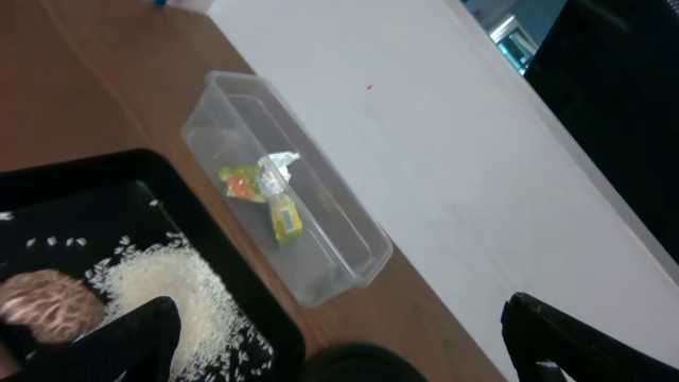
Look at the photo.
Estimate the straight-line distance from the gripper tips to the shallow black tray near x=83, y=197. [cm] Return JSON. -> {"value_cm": 32.7}
